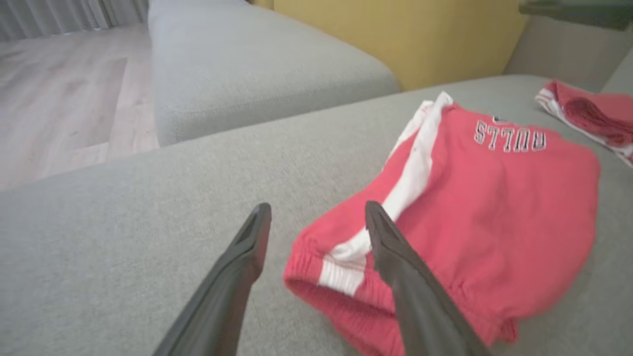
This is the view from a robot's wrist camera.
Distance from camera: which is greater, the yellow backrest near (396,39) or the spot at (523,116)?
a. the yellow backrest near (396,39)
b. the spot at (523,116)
a

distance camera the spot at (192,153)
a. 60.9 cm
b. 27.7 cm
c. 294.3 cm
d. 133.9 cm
b

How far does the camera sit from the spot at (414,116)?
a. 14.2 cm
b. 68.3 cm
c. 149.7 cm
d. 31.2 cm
d

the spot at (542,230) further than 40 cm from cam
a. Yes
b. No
b

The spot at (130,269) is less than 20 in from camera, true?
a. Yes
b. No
a

